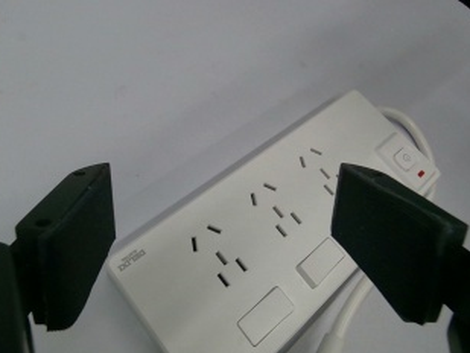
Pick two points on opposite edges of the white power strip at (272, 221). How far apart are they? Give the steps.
Actual size: about 8.8 cm
Endpoints: (235, 168), (327, 299)
Size in the image = sqrt((327 - 235)^2 + (299 - 168)^2) = 160 px
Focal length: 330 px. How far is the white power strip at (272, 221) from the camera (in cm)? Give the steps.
Distance = focal length * actual size / size in the image = 330 * 8.8 / 160 = 18.2 cm
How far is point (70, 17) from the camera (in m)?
0.248
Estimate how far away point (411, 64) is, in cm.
31.3
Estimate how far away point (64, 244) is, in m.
0.072
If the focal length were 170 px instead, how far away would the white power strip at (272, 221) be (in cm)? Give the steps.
Distance = focal length * actual size / size in the image = 170 * 8.8 / 160 = 9.4 cm
